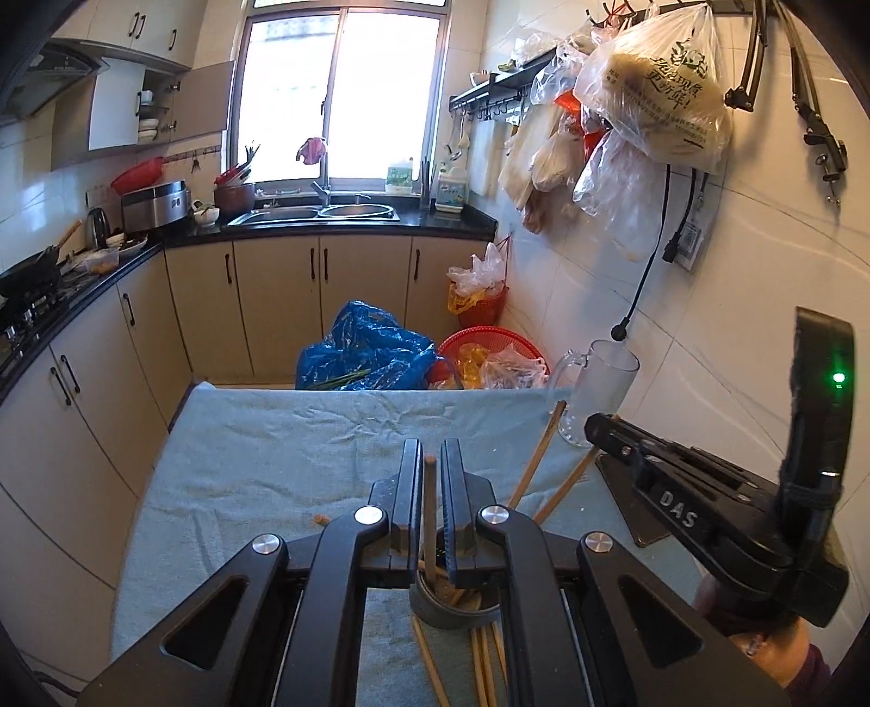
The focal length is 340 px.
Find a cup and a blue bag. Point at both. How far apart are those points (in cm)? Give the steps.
Cup: pixel (605, 379), depth ≈ 41.1 cm
Blue bag: pixel (367, 342), depth ≈ 83.5 cm
Offset across the image ≈ 40.6 cm
Depth offset = 83.5 − 41.1 = 42.4 cm
Distance = √(offset across the image² + depth offset²) = √(40.6² + 42.4²) = 58.7 cm
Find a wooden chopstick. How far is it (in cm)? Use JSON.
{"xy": [560, 406], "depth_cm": 23.3}
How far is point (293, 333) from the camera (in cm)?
139.2
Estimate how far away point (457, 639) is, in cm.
23.6
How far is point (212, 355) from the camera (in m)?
1.37
